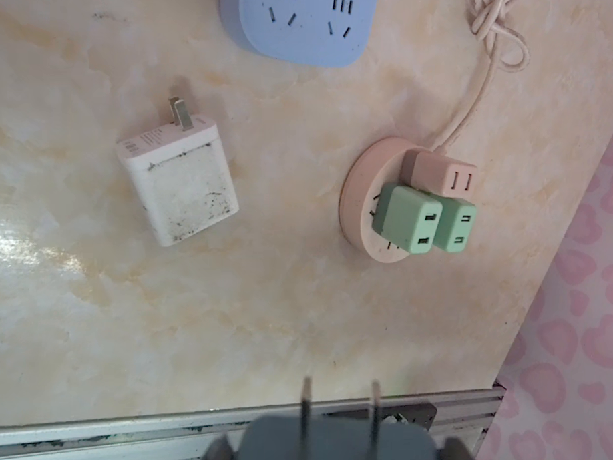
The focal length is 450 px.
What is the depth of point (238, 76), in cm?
28.7
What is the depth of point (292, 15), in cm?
26.2
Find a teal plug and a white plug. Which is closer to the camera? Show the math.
Teal plug: pixel (404, 221), depth ≈ 34.0 cm
White plug: pixel (173, 157), depth ≈ 24.8 cm
Depths: 24.8 < 34.0
Closer: white plug
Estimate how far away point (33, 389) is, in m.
0.276
